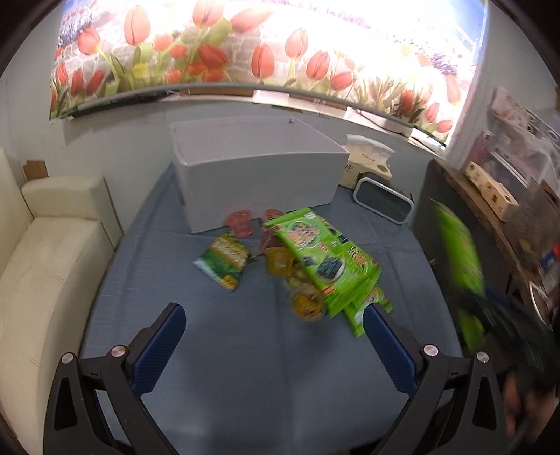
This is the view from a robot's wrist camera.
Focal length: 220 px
Prompt: Would the white open box @ (259, 182) be more than 500 millimeters from the camera in this shot? Write 1 for yes and 0 for no.
Response: 0

Prompt: Give me the range from the camera to the small dark green packet @ (226, 261). (Unit: mm) Tell me briefly.
Response: 282 millimeters or so.

Prompt: The tissue box @ (366, 165) and pixel (329, 308): which of them is farther from the lens? Answer in a sentence.
Response: The tissue box @ (366, 165), it's more distant.

